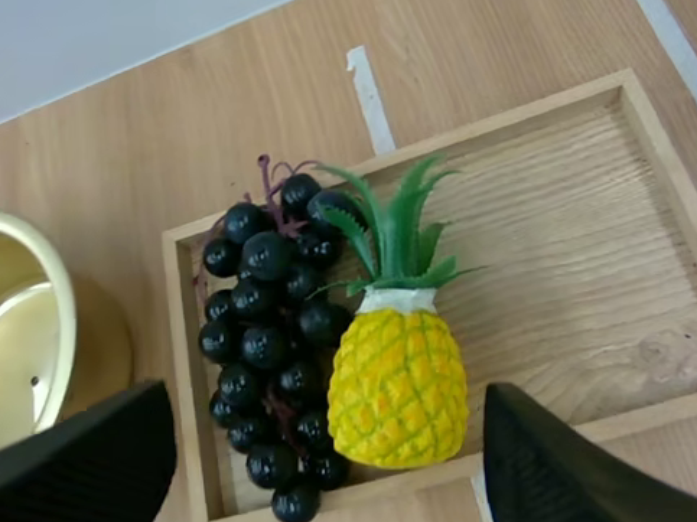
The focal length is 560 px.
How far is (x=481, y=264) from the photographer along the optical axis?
271 millimetres

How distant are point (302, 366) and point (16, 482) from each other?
0.175 metres

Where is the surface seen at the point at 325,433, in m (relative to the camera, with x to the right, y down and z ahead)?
(-0.010, 0.075, 0.244)

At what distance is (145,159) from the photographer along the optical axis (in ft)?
1.220

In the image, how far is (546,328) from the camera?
0.252m

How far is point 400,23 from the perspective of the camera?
339 millimetres

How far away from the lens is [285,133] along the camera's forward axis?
34.3cm

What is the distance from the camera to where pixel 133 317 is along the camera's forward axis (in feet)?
1.109

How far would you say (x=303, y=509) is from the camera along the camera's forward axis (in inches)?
9.23

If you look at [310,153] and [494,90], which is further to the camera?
[310,153]

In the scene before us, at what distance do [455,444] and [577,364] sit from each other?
0.071m

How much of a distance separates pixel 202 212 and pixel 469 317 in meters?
0.175

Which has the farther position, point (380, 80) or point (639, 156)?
point (380, 80)

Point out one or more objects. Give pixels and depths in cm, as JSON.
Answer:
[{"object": "grapes", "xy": [264, 338], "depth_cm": 24.2}, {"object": "pineapple", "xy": [397, 387], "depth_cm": 20.8}]

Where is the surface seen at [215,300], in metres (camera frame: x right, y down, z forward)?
(-0.063, 0.019, 0.273)

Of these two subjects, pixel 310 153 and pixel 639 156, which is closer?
pixel 639 156

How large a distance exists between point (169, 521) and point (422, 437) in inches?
6.40

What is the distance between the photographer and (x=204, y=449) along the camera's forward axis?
0.279m
